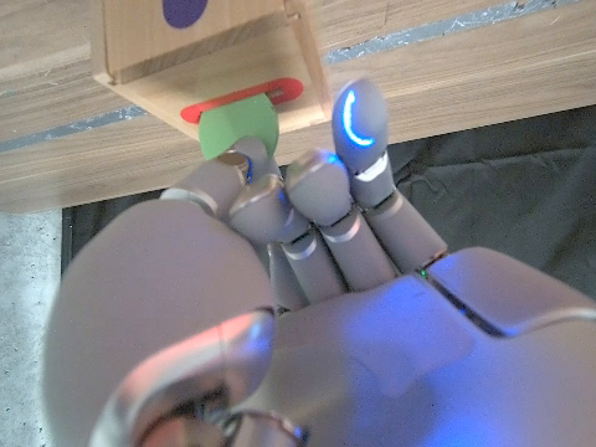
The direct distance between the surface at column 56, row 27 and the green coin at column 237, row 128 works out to 17.3 centimeters.
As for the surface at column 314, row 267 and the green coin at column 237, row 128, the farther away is the green coin at column 237, row 128.
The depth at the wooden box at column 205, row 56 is 11.1 centimeters.
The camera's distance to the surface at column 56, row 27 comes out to 19.2 centimeters.
